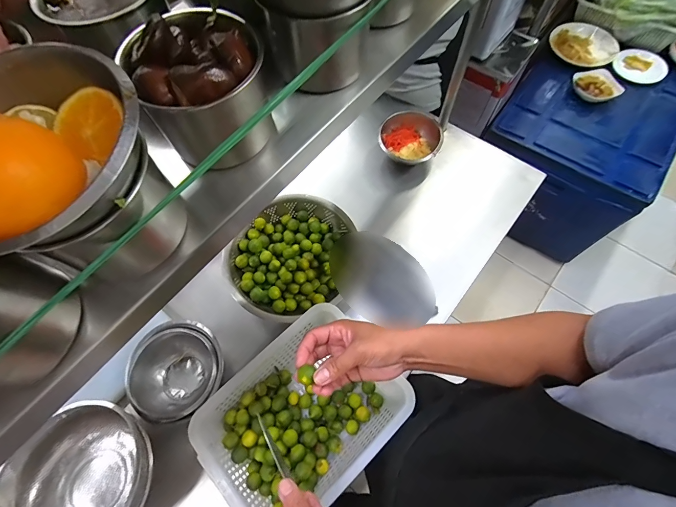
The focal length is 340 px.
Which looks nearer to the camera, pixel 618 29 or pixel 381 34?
pixel 381 34

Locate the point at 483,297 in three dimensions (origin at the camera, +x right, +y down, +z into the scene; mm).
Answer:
(720, 216, 1660)

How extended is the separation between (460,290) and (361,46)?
87.0 cm

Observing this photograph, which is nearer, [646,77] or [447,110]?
[447,110]

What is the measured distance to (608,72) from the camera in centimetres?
134.2

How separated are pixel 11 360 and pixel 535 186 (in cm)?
95.4

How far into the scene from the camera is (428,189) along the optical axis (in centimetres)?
94.0

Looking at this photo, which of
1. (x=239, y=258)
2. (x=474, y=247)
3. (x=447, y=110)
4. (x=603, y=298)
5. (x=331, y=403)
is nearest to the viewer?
(x=331, y=403)

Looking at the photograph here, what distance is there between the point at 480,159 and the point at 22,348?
0.896 meters

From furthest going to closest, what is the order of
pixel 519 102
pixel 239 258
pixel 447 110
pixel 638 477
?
pixel 519 102, pixel 447 110, pixel 239 258, pixel 638 477

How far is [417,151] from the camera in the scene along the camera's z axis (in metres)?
0.804

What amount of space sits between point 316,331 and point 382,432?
0.226 metres

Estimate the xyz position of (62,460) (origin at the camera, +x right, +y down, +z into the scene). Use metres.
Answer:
(-0.459, 0.345, 0.561)

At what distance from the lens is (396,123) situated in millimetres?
847

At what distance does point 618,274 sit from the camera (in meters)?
1.591

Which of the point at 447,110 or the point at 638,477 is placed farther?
the point at 447,110

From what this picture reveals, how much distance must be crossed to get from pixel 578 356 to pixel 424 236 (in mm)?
680

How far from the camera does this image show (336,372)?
15.87 inches

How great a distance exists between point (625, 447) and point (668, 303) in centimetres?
13.8

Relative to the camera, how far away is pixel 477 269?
1.039m

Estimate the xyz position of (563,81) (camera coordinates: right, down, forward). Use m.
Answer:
(0.915, -0.697, 1.364)

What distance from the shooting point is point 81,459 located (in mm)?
567

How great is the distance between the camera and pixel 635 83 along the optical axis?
1334mm
